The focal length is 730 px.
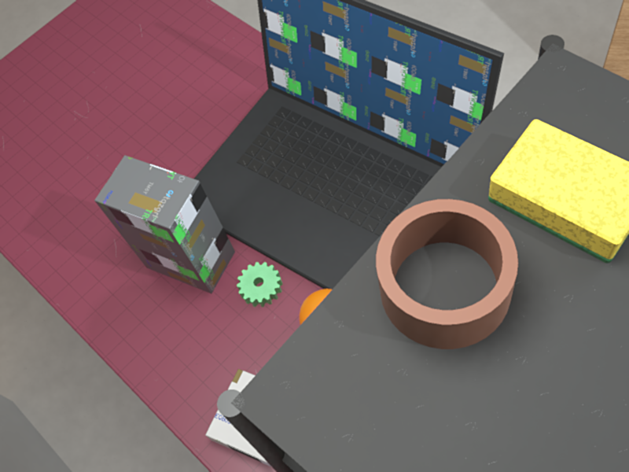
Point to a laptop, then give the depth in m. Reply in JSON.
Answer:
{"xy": [344, 130], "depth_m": 1.032}

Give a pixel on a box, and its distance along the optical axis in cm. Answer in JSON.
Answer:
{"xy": [167, 223], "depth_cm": 80.2}

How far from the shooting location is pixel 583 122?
1.961ft

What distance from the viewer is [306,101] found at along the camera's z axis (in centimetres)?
105.7

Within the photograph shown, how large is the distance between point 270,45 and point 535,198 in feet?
1.908

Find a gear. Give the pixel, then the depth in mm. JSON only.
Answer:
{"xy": [263, 290], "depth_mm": 926}

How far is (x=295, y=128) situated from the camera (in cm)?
104.4

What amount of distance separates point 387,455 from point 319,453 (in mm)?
46

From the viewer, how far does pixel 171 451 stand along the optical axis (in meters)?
1.679

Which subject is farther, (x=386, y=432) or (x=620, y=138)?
(x=620, y=138)

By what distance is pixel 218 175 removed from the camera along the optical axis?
3.364 ft

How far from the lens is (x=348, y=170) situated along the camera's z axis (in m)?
0.998

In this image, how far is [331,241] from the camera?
95.0 centimetres

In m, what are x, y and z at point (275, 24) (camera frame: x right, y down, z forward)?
(-0.052, -0.282, 0.979)

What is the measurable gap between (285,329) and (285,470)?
242 millimetres

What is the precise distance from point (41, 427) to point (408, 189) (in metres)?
1.216

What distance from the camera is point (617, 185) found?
52.9 cm

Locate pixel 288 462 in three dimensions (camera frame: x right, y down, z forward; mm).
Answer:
(-24, 205, 666)

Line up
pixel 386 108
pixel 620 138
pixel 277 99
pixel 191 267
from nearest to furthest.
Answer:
1. pixel 620 138
2. pixel 191 267
3. pixel 386 108
4. pixel 277 99

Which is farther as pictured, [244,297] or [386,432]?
[244,297]
